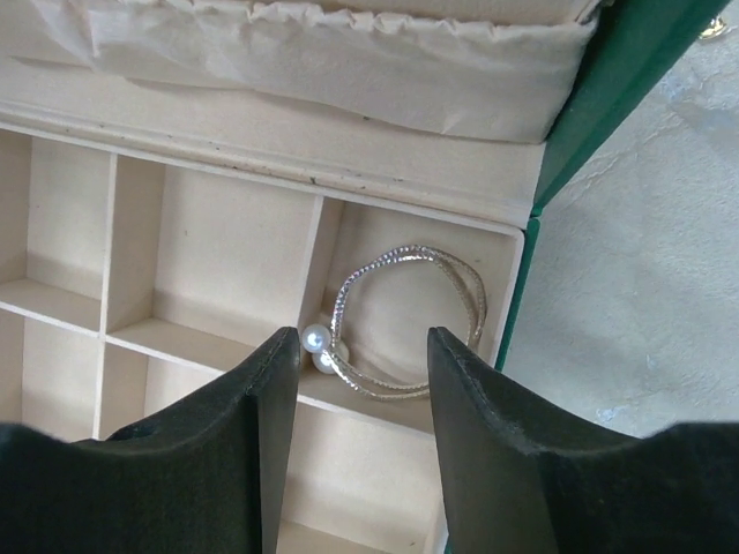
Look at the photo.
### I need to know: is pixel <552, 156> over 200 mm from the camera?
nope

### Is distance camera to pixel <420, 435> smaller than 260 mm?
yep

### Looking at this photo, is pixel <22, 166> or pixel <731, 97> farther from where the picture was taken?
pixel <22, 166>

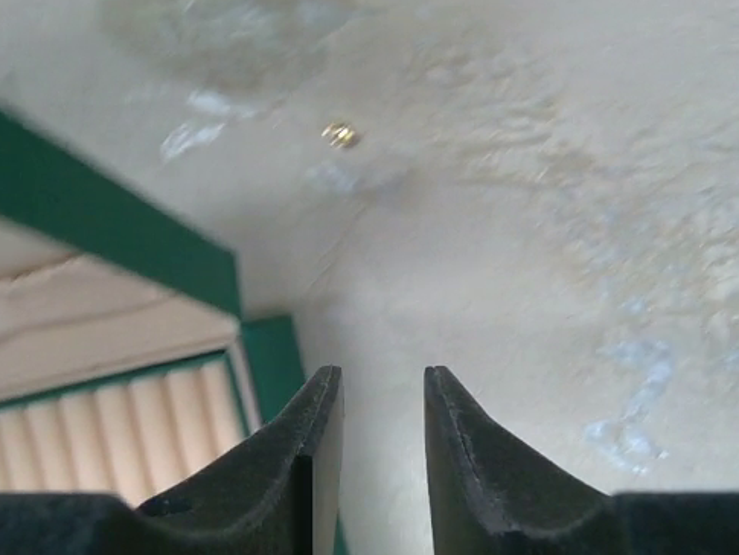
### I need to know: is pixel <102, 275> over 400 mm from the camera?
nope

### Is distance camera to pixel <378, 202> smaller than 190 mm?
nope

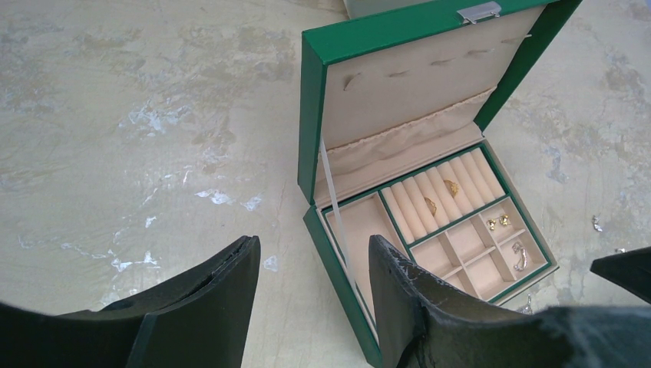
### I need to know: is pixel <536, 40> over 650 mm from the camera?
nope

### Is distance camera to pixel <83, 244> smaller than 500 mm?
yep

